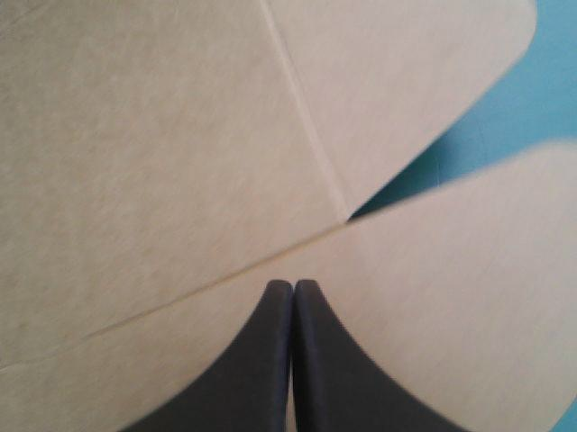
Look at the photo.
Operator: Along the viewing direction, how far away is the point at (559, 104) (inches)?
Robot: approx. 9.2 in
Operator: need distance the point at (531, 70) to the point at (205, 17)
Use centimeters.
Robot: approx. 18.3 cm
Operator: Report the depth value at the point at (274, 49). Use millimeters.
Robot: approx. 250 mm
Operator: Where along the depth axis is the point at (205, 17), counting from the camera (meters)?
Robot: approx. 0.260 m
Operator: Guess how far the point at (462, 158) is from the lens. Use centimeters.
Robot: approx. 22.9 cm
